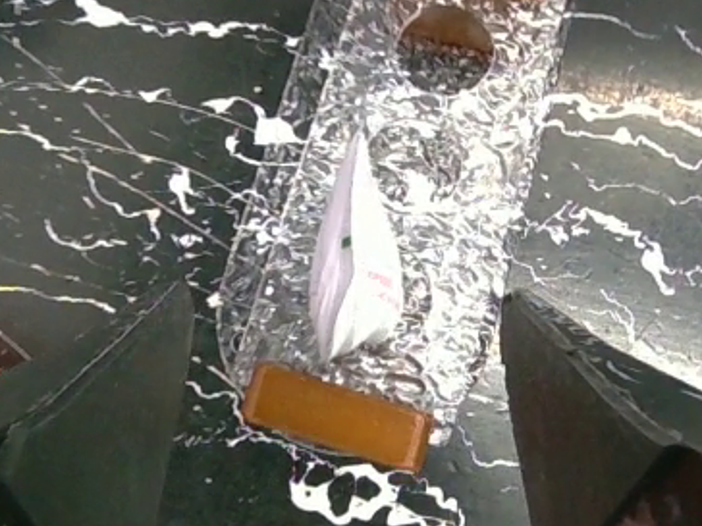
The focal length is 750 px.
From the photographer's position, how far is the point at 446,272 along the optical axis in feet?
0.847

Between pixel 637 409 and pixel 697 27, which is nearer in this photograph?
pixel 637 409

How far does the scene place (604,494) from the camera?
0.089 meters

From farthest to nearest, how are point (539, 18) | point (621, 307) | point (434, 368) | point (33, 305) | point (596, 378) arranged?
1. point (33, 305)
2. point (621, 307)
3. point (539, 18)
4. point (434, 368)
5. point (596, 378)

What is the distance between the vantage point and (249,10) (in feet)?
1.160

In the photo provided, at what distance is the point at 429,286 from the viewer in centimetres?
25.7

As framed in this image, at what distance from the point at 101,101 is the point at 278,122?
0.087m

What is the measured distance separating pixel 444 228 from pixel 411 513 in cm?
12.3

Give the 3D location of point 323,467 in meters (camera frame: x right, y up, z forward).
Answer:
(-0.012, -0.084, 0.317)

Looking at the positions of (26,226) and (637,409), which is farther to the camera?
(26,226)

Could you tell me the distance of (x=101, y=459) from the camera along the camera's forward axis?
0.336ft

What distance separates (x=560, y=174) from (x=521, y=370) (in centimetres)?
21.4

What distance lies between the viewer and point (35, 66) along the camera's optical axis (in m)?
0.358

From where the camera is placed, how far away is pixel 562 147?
1.085ft

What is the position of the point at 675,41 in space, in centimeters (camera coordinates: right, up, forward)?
(14.8, 10.1, 33.5)

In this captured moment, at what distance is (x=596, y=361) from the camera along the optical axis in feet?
0.338

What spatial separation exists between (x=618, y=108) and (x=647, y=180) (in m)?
0.035

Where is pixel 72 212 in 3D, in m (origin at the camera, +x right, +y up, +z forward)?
(-0.128, 0.023, 0.344)

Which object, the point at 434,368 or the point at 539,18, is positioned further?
the point at 539,18

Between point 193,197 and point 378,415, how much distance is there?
152 millimetres

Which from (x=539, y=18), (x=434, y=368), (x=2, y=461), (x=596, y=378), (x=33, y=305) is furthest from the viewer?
(x=33, y=305)

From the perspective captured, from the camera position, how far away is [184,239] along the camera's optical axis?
0.338 meters

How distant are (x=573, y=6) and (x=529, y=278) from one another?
5.04 inches
